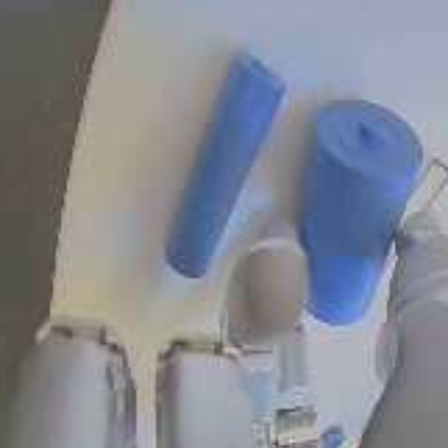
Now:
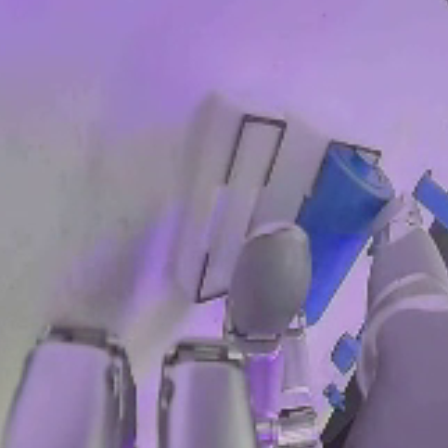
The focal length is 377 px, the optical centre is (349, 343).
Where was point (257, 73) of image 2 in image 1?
[441, 122]
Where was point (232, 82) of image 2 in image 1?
[427, 122]
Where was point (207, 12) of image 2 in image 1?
[431, 70]
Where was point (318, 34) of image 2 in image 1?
out of view
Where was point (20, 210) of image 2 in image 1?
[287, 144]
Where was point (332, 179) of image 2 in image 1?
moved
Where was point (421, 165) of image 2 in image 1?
out of view
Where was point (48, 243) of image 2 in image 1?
[289, 178]
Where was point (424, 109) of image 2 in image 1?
out of view
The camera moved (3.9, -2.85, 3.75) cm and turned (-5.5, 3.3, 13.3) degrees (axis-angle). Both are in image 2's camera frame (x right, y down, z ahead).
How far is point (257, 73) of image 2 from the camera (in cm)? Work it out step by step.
Match in image 1: (441, 122)
Lens distortion: too large to triangulate
Depth ≈ 10.3 cm
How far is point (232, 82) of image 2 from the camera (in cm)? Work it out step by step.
Match in image 1: (427, 122)
Lens distortion: too large to triangulate
Depth ≈ 9.7 cm
